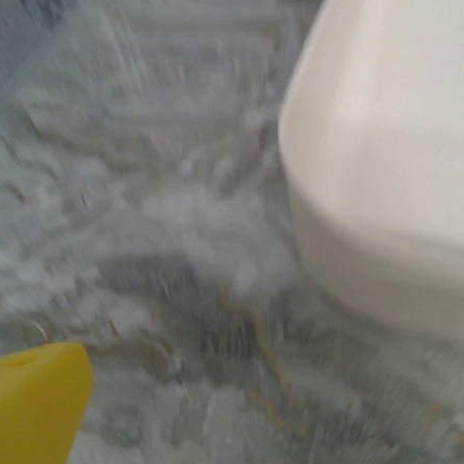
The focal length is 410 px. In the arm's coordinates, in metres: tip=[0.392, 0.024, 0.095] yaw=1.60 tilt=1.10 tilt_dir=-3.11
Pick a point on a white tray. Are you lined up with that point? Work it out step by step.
White tray: pixel (449, 127)
Where the gripper would land, going straight down: (295, 430)
Error right in the image ≈ 0.092 m
Error up in the image ≈ 0.156 m
Image right, in the arm's axes = (cos(yaw), sin(yaw)) = (cos(1.60), sin(1.60)) = (-0.029, 1.000)
Image up, in the arm's axes = (-sin(yaw), cos(yaw)) = (-1.000, -0.029)
Move = error right * image right + error up * image up = 0.092 * (-0.029, 1.000) + 0.156 * (-1.000, -0.029) = (-0.159, 0.087) m
New position = tip + move = (0.392, 0.024) + (-0.159, 0.087) = (0.233, 0.111) m
Length of the move = sqrt((-0.159)^2 + 0.087^2) = 0.181 m
Lined up (within 0.02 m)? 0.181 >= 0.02, so no
